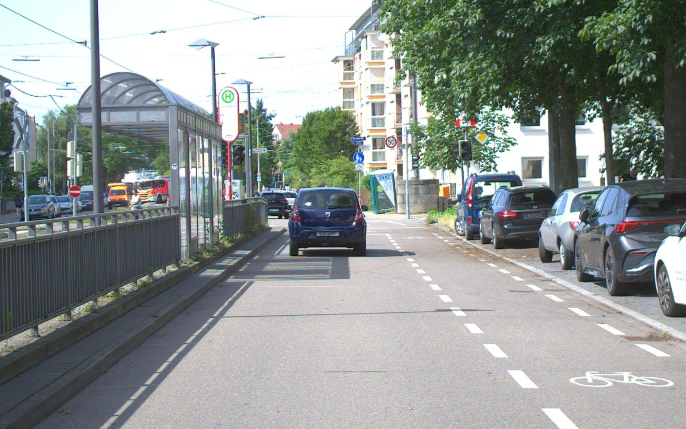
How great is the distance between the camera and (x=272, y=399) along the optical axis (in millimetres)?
10126

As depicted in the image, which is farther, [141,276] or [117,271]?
[141,276]

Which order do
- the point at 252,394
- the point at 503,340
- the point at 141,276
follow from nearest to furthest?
1. the point at 252,394
2. the point at 503,340
3. the point at 141,276

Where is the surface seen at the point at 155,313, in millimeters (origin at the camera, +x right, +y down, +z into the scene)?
(-2101, 1100, 15653)

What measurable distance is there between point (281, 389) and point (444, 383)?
1.34m

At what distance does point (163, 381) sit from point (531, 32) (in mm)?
19204

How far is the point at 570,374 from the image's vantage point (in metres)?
11.5

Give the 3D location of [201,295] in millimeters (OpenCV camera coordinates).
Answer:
(-1860, 1056, 18411)

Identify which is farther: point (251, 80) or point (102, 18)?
point (251, 80)

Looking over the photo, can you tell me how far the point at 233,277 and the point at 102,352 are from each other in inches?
411

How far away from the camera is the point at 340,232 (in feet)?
96.7

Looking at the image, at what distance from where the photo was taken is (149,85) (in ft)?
81.5

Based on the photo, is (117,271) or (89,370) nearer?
(89,370)

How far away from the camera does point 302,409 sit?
381 inches

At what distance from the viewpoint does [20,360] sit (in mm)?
10365

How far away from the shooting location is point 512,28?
28.6 metres

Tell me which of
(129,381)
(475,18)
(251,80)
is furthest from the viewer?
(251,80)

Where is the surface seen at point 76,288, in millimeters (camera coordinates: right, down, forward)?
(-2469, 684, 12964)

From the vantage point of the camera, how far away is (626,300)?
18.5 m

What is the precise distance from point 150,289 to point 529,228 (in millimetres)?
16749

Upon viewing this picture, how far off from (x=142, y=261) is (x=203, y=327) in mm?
2083

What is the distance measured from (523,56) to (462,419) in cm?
2457

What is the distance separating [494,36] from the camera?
29259mm
